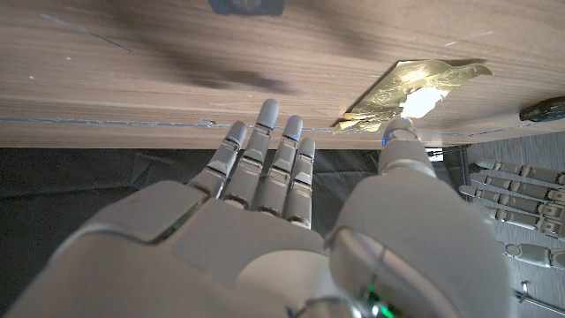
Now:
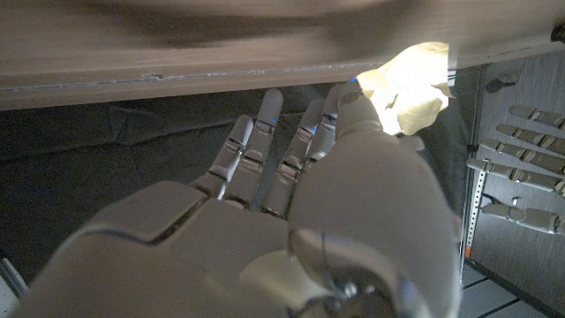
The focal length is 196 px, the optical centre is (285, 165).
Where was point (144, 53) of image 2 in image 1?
[225, 96]
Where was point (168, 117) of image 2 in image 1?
[187, 167]
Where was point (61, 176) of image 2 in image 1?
[65, 216]
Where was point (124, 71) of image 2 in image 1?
[192, 112]
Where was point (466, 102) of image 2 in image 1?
[456, 176]
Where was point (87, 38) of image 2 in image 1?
[203, 77]
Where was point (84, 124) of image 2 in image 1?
[107, 166]
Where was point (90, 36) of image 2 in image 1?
[207, 76]
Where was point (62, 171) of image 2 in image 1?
[68, 212]
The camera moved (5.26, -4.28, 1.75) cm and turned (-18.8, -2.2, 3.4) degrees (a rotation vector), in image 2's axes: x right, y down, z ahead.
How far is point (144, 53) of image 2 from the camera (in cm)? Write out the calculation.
In image 1: (225, 96)
Lens distortion: small, but non-square pixels can throw off triangulation
Depth by eye ≈ 16.0 cm
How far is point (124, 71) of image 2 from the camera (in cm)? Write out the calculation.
In image 1: (192, 112)
Lens distortion: small, but non-square pixels can throw off triangulation
Depth by eye ≈ 20.8 cm
